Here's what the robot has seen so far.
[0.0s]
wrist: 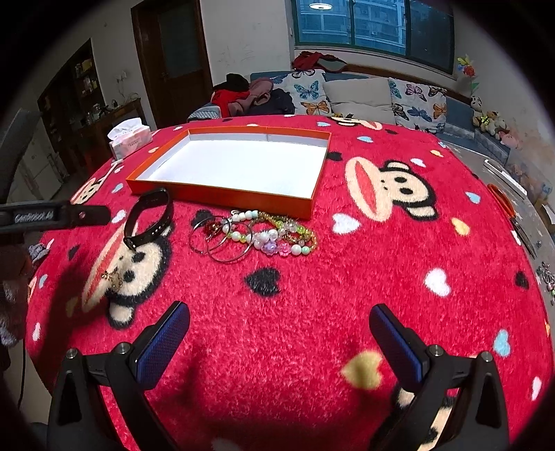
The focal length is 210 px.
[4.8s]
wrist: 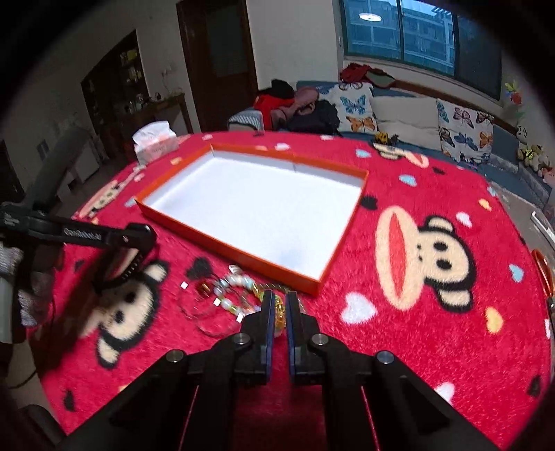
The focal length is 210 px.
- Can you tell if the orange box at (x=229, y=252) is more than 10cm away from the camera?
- Yes
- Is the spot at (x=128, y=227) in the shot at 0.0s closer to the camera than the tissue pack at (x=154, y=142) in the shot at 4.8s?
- Yes
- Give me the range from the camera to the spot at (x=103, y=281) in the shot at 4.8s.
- About 20.8cm
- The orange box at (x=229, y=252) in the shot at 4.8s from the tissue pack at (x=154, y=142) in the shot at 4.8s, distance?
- About 45.8cm
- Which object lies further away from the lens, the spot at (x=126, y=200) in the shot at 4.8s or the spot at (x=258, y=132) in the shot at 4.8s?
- The spot at (x=258, y=132) in the shot at 4.8s
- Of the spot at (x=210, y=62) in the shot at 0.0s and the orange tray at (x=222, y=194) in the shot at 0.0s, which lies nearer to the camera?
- The orange tray at (x=222, y=194) in the shot at 0.0s
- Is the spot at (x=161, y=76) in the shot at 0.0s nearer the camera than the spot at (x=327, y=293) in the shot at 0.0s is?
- No
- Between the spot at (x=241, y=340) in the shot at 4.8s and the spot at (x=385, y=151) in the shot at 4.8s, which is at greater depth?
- The spot at (x=385, y=151) in the shot at 4.8s
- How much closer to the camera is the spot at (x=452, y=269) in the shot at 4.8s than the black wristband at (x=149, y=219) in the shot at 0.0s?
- 7.5cm
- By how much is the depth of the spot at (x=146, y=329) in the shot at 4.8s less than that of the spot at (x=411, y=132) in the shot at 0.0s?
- 24.6cm
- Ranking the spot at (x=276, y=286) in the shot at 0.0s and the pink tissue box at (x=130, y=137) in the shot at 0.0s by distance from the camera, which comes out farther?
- The pink tissue box at (x=130, y=137) in the shot at 0.0s
